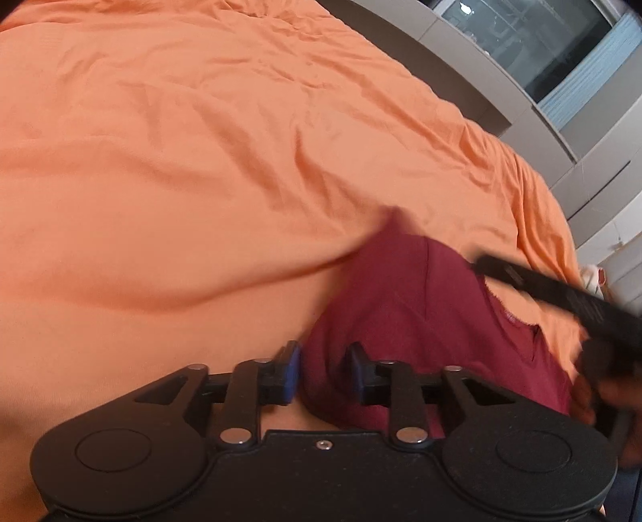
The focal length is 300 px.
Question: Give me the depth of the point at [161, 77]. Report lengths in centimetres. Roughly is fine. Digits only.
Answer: 23

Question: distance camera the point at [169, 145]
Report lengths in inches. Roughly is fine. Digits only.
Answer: 8

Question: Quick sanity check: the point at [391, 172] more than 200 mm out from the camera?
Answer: Yes.

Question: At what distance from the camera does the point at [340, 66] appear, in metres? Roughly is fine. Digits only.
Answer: 0.61

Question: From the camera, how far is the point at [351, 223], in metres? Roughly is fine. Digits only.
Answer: 0.26

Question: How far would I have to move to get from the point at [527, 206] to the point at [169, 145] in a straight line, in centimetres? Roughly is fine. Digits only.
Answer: 81

